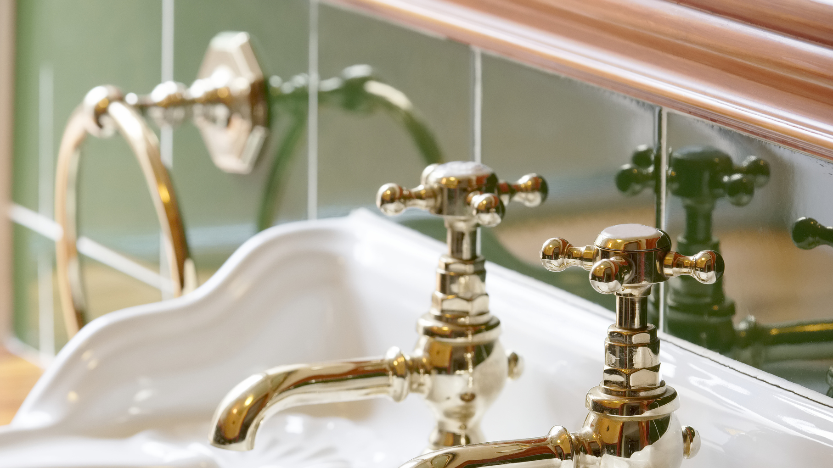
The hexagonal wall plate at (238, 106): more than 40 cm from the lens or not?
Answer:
yes
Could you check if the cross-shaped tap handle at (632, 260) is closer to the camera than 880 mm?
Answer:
yes
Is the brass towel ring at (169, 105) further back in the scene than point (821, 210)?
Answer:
yes
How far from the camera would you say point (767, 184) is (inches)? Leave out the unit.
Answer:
24
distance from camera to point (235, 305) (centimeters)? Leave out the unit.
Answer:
77
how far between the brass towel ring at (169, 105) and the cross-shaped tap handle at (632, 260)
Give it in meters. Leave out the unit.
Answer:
0.38
